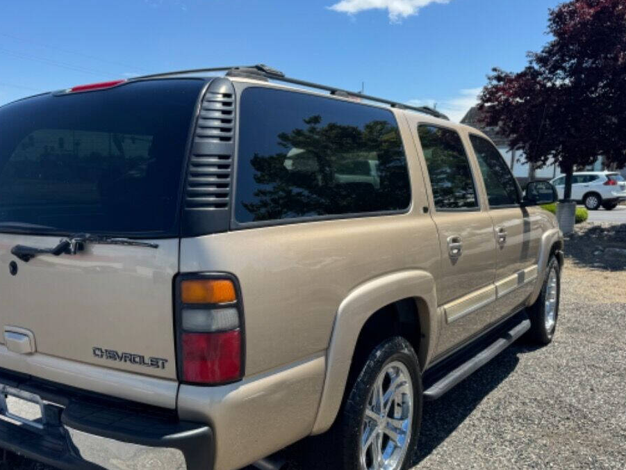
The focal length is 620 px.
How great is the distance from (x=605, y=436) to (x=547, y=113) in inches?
420

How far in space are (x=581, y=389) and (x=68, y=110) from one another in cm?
402

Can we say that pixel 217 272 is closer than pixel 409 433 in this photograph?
Yes

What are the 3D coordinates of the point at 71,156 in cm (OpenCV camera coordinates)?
(-101, -33, 256)

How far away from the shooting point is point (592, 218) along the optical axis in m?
20.0

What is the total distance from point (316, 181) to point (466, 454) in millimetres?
1934

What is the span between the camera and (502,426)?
12.9ft

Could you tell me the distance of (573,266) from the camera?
10.7 m

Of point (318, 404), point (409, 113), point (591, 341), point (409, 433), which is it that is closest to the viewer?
point (318, 404)

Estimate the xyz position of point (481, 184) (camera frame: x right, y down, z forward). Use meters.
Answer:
(1.15, -0.34, 4.31)

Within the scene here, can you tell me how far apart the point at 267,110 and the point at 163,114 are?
43 centimetres

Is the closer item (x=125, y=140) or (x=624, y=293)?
(x=125, y=140)

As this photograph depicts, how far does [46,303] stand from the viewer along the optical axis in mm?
2342

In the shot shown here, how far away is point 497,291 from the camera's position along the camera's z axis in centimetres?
426

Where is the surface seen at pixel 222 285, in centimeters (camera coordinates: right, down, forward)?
(-31, 17, 208)

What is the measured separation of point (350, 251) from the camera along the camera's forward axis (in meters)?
2.65

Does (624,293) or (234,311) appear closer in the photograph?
(234,311)

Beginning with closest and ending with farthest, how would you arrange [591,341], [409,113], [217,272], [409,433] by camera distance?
[217,272], [409,433], [409,113], [591,341]

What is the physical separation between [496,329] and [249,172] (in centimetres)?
297

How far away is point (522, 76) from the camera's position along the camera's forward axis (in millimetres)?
13688

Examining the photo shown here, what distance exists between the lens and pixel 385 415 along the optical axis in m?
3.00

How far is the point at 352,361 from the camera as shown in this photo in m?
2.83

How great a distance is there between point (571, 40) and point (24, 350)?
12872 mm
